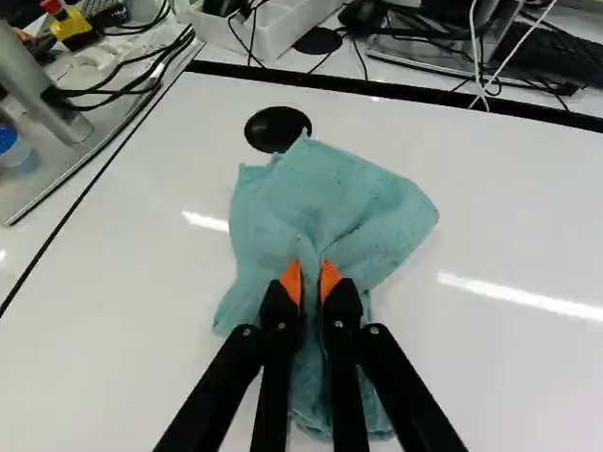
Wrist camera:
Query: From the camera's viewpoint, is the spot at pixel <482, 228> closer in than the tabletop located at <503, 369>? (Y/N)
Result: N
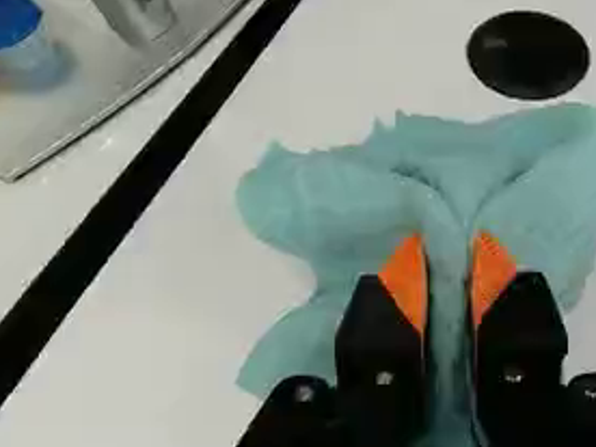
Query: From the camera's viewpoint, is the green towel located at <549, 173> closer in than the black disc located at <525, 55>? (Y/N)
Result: Y
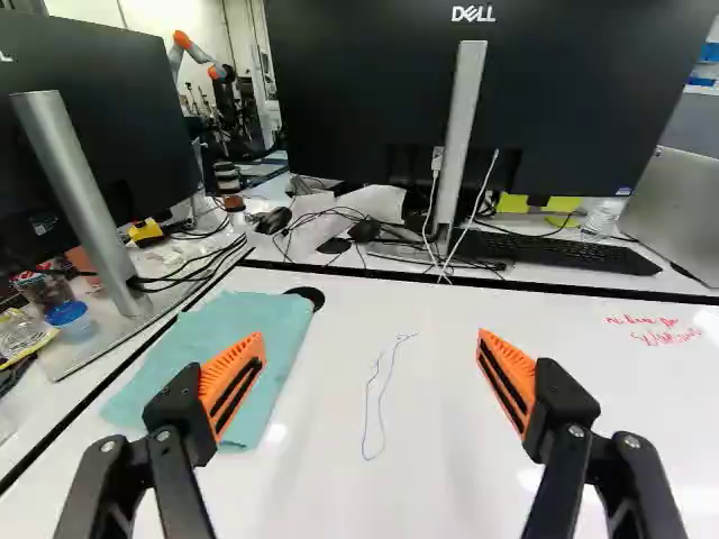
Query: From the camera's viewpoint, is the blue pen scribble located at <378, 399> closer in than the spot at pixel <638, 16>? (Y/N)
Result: Y
